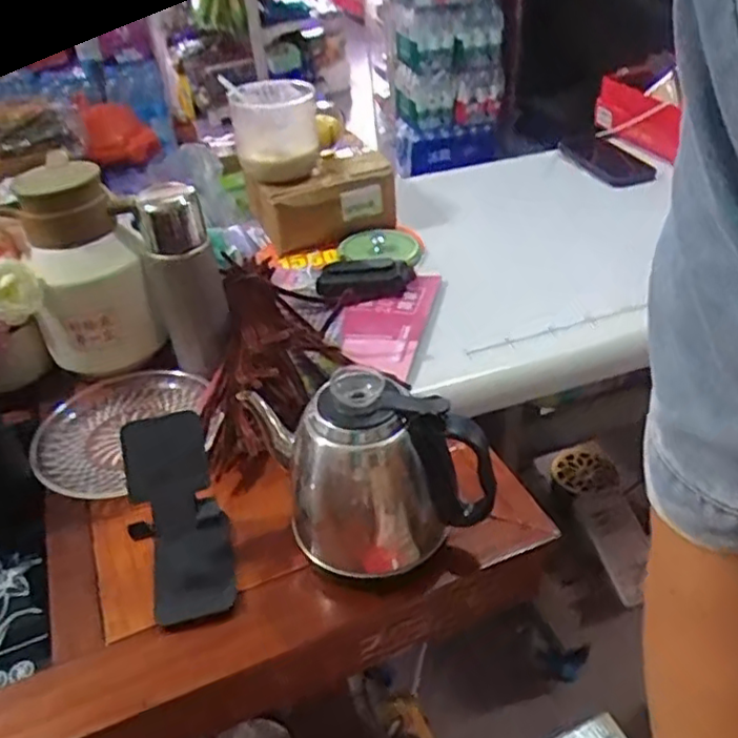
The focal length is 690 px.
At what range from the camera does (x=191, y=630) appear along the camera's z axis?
0.533 meters

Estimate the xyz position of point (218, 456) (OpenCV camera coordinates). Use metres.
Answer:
(-0.148, 0.086, 0.676)

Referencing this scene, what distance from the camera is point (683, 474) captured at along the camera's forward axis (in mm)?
314

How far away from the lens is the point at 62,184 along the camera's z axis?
27.19 inches

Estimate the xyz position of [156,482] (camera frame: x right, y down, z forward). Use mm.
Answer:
(-172, 91, 555)

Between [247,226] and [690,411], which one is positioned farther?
[247,226]

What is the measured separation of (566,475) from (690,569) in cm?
118.2

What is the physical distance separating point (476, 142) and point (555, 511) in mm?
1567

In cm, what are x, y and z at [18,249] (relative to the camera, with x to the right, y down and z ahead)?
(-36.8, -12.5, 72.1)

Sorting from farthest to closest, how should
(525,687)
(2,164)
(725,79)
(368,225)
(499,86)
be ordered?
(499,86) → (2,164) → (525,687) → (368,225) → (725,79)

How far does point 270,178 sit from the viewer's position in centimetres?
83.1

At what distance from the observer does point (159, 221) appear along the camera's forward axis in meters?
0.664

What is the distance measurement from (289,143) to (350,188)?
9.9 centimetres

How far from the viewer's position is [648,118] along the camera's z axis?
1.042m

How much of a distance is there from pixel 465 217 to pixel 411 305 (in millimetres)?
262

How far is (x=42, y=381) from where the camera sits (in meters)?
0.777

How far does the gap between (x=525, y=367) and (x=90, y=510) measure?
0.445m

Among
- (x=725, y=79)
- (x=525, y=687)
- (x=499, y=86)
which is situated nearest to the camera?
(x=725, y=79)

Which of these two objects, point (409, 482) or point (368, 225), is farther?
point (368, 225)

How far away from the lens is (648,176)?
1010 millimetres

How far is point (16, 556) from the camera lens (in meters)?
0.639

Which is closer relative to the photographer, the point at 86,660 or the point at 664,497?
the point at 664,497

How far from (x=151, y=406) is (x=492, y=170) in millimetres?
608
